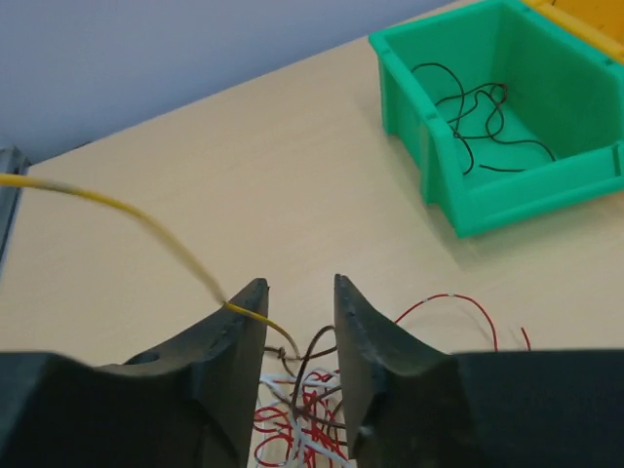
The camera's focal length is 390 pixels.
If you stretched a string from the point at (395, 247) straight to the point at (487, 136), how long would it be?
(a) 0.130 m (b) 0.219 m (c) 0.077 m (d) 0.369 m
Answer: (a)
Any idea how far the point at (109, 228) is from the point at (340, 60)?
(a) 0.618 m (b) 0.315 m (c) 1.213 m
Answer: (b)
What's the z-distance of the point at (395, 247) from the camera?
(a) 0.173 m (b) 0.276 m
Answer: (b)
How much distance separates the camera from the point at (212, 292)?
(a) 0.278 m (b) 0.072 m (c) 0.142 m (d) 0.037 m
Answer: (a)
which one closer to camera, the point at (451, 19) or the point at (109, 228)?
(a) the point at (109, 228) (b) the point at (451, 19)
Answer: (b)
